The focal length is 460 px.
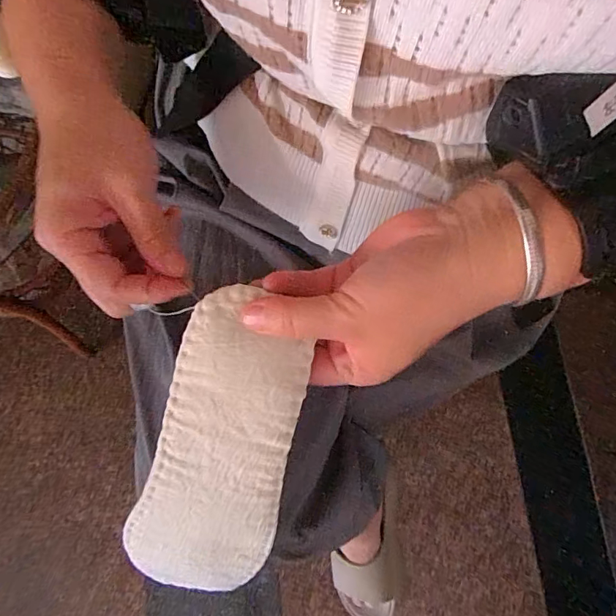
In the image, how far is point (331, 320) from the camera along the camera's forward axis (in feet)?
0.68

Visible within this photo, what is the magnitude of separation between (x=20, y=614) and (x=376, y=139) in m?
1.03

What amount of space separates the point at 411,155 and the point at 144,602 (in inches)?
37.07

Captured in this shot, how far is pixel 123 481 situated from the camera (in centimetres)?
89.7

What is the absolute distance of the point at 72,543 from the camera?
868 millimetres

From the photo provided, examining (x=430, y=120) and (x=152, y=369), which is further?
(x=152, y=369)

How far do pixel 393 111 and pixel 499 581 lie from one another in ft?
3.09

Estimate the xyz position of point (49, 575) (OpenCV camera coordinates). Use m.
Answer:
(-0.475, 0.491, 0.852)

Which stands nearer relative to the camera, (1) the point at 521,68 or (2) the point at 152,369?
(1) the point at 521,68

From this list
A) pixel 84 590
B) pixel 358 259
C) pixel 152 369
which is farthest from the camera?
pixel 84 590

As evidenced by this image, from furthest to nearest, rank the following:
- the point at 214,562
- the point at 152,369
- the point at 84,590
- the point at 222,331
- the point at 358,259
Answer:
1. the point at 84,590
2. the point at 152,369
3. the point at 214,562
4. the point at 358,259
5. the point at 222,331

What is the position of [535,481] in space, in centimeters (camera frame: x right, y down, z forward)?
(49.1, 37.4, 100.4)

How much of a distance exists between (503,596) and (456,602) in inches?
3.40

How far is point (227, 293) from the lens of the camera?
0.754 ft

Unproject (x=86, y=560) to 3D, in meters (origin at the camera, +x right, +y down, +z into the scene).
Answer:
(-0.411, 0.468, 0.862)

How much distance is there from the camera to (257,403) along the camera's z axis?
23.1cm

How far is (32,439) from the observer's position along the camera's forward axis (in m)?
0.91

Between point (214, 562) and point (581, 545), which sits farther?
point (581, 545)

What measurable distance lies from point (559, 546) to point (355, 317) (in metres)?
0.99

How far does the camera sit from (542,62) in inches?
6.09

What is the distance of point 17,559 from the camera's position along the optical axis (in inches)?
33.90

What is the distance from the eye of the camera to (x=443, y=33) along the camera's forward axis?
6.13 inches

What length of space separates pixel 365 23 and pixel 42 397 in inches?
38.81
